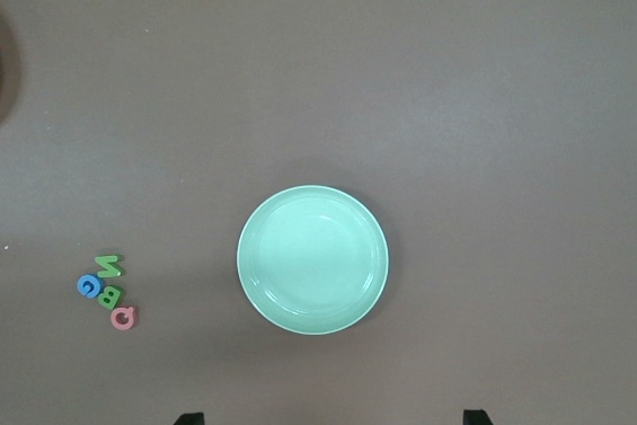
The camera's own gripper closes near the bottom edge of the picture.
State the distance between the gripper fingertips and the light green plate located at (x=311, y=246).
About 0.438 m straight-line.

